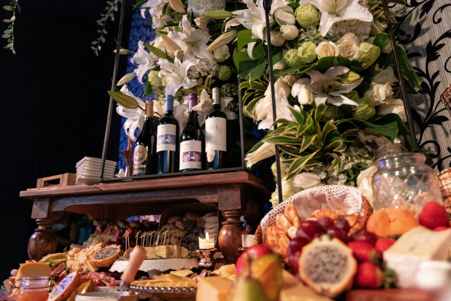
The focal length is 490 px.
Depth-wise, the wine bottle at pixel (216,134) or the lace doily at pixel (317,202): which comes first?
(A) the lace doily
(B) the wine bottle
A
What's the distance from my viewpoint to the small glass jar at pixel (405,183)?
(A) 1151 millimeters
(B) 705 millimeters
A
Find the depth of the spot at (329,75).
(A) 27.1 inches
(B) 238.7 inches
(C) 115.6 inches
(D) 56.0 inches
D
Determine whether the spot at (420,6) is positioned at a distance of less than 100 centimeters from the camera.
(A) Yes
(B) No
B
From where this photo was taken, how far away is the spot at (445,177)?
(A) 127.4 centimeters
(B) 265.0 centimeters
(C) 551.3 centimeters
A
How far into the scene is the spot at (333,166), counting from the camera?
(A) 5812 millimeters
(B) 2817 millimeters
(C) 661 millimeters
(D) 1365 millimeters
D
